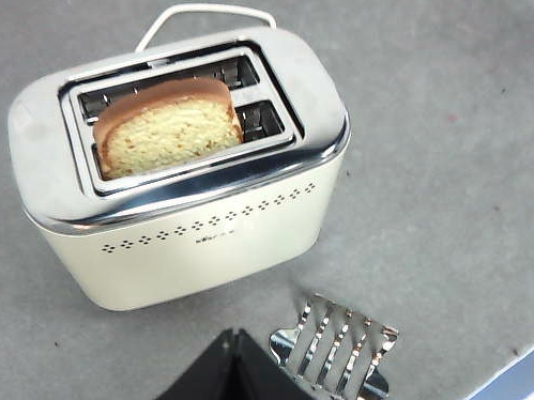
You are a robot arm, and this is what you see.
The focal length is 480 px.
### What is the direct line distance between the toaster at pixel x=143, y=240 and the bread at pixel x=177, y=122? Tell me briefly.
Best guess: 86mm.

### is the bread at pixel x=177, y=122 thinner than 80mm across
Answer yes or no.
yes

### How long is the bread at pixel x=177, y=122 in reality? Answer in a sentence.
It's about 98mm long.

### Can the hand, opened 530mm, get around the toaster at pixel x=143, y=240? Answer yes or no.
yes

